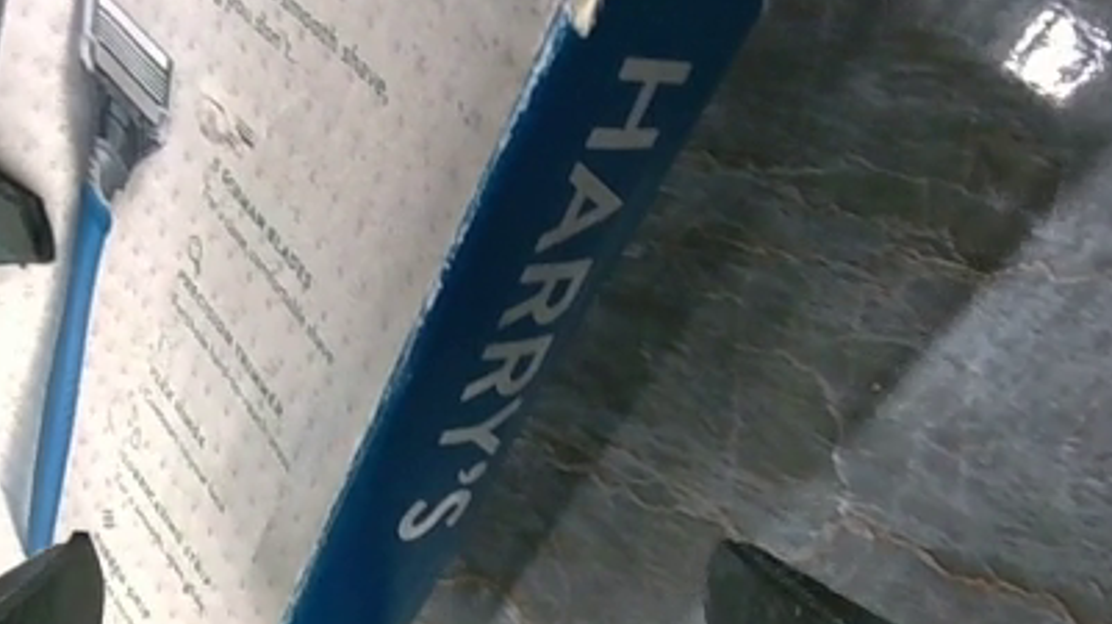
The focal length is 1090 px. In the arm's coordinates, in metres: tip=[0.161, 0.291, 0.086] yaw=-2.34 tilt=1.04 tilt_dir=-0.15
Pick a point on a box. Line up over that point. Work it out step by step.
Box: pixel (450, 56)
Where the gripper would land: (685, 506)
Error right in the image ≈ 0.023 m, after correcting for the viewing angle (in raw pixels, the point is left of the landing spot)
Error up in the image ≈ 0.063 m
Image right, in the arm's axes = (cos(yaw), sin(yaw)) = (cos(-2.34), sin(-2.34)) = (-0.696, -0.718)
Image up, in the arm's axes = (-sin(yaw), cos(yaw)) = (0.718, -0.696)
Move = error right * image right + error up * image up = 0.023 * (-0.696, -0.718) + 0.063 * (0.718, -0.696) = (0.029, -0.060) m
New position = tip + move = (0.161, 0.291) + (0.029, -0.060) = (0.190, 0.231) m
Distance to move = sqrt(0.029^2 + (-0.060)^2) = 0.067 m
Lined up already (within 0.02 m)? 0.067 >= 0.02, so no
